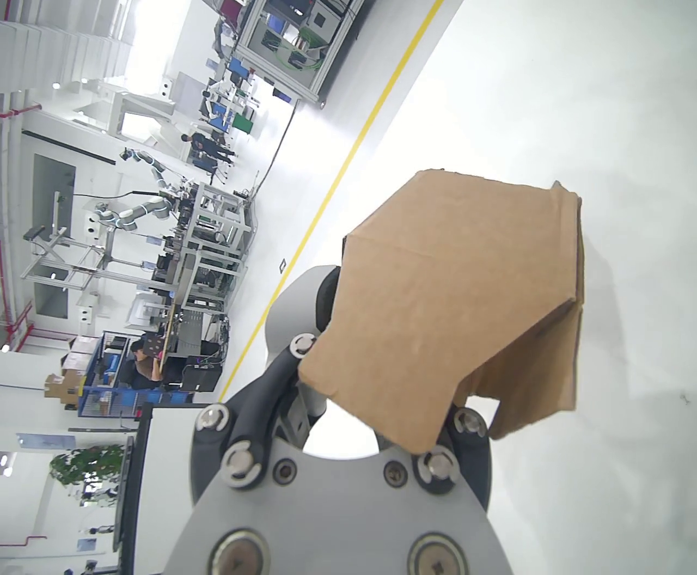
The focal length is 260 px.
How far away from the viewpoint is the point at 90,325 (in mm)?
4872

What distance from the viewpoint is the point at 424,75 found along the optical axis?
38.0cm

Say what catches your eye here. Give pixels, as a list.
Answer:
- brown carton [462, 293]

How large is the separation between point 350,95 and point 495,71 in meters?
2.303

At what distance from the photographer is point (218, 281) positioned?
177.43 inches

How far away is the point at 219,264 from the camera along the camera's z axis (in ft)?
13.541

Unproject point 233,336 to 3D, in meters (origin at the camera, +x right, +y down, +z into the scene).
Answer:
(-1.455, 0.638, 3.557)

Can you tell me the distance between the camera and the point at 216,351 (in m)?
4.025

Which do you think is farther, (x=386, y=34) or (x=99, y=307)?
(x=99, y=307)

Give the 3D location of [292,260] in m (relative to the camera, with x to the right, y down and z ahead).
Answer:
(-0.433, -0.282, 2.415)

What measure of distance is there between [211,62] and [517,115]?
8629 millimetres

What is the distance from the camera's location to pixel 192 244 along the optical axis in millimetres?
3874

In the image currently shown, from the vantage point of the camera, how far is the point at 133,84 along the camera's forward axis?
18.569 ft

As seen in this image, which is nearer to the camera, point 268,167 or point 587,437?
point 587,437

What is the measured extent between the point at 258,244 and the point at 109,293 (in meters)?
3.863

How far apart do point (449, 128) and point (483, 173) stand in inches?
3.88

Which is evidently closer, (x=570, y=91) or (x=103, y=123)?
(x=570, y=91)

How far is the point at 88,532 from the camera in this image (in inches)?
161.02
